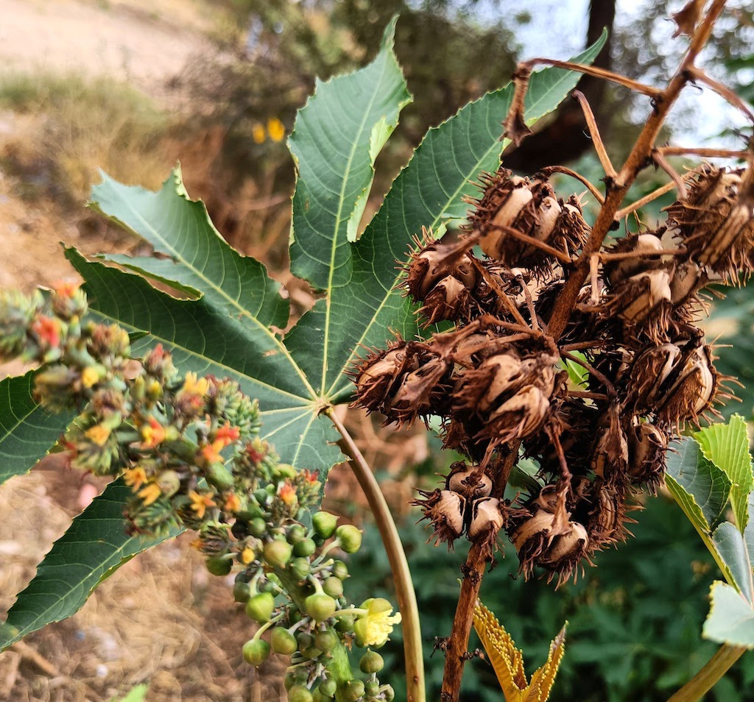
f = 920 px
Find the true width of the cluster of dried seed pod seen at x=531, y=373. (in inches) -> 2.8 in.
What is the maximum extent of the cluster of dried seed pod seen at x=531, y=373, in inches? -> 3.9 in.
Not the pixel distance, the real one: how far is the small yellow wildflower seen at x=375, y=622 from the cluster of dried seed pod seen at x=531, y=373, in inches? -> 2.6 in.
